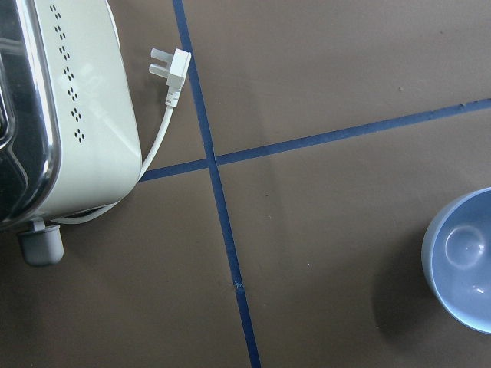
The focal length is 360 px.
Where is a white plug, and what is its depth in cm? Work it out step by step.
Pixel: (178, 61)
Edge pixels: (149, 70), (184, 80)
Apparent size = sqrt((184 - 149)^2 + (80 - 70)^2) = 36 px
Physical size: about 3.7 cm
Depth = focal length * physical size / apparent size = 360 * 3.7 / 36 = 37.0 cm
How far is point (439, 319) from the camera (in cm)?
37.6
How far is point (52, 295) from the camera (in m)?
0.381
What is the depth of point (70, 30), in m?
0.246
